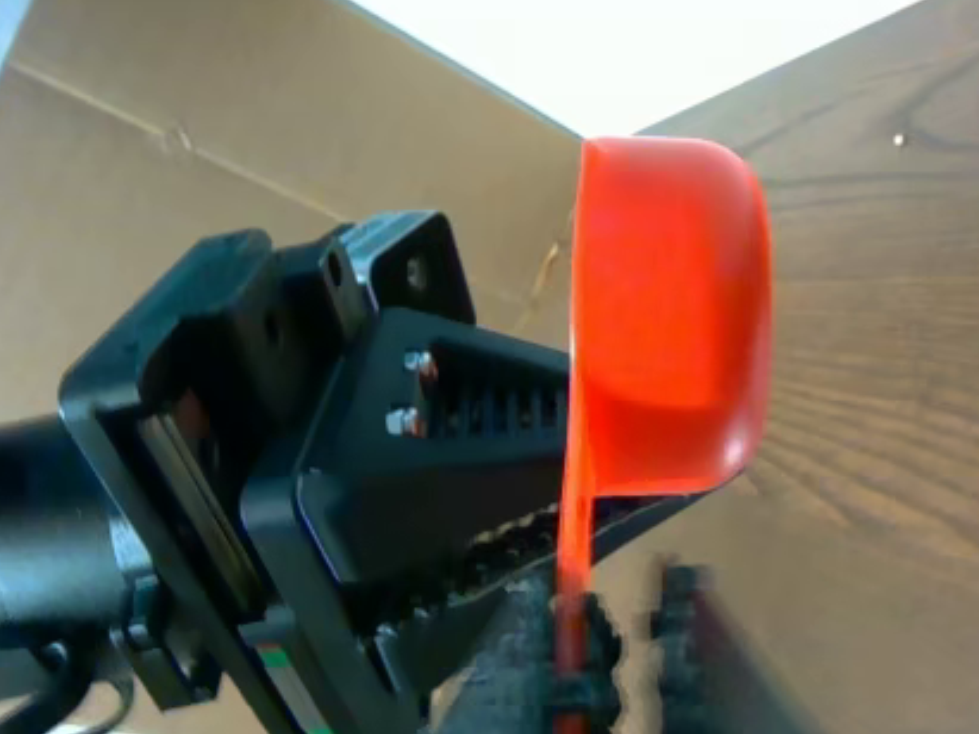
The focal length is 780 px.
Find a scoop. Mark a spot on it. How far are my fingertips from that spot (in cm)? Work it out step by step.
Where the fingertips would meet: at (581, 651), depth: about 9.5 cm
Scoop: at (672, 229), depth: about 9.9 cm
Ahead = object depth - fingertip depth = 9.9 - 9.5 = 0.4 cm
Right of the fingertips: about 1.2 cm
Down from the fingertips: about -5.2 cm
Straight-line distance = sqrt(ahead^2 + right^2 + down^2) = sqrt(0.4^2 + 1.2^2 + (-5.2)^2) = 5.4 cm
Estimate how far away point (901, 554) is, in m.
0.36
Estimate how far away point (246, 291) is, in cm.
13.1
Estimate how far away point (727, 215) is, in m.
0.10
